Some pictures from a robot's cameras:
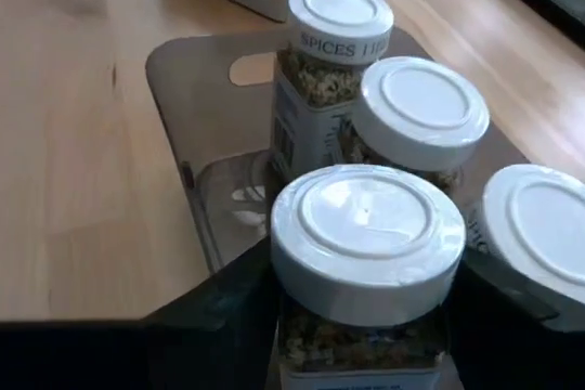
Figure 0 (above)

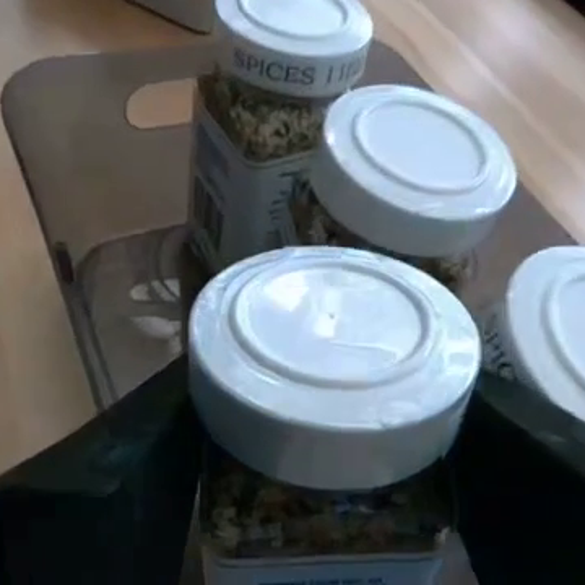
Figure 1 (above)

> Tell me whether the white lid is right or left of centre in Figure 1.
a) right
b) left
a)
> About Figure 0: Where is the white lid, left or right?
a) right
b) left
a)
